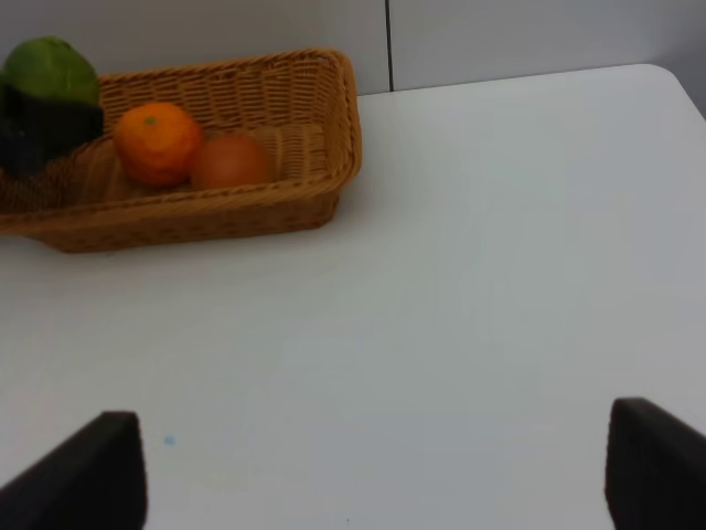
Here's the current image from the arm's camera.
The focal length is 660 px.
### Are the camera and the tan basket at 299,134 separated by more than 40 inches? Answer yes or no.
no

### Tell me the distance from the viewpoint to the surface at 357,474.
~15.7 inches

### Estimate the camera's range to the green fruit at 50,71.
~17.6 inches

